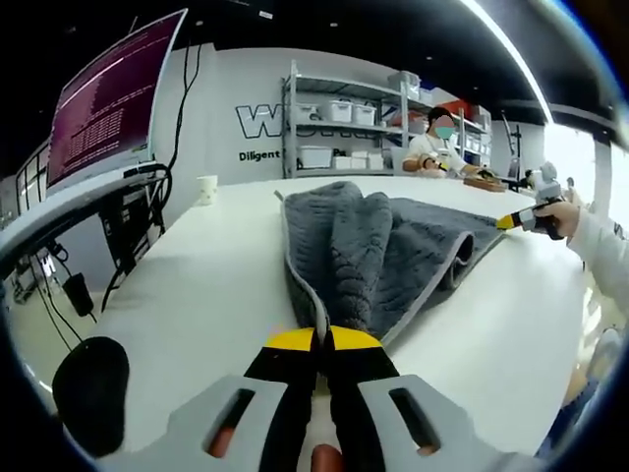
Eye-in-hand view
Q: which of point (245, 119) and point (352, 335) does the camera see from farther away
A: point (245, 119)
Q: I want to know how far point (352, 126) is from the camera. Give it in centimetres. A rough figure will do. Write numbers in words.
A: two hundred ten centimetres
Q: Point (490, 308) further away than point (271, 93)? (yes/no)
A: no
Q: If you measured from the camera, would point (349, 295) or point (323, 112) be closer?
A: point (349, 295)
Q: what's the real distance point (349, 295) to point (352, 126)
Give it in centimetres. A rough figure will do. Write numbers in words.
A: two hundred thirty-six centimetres
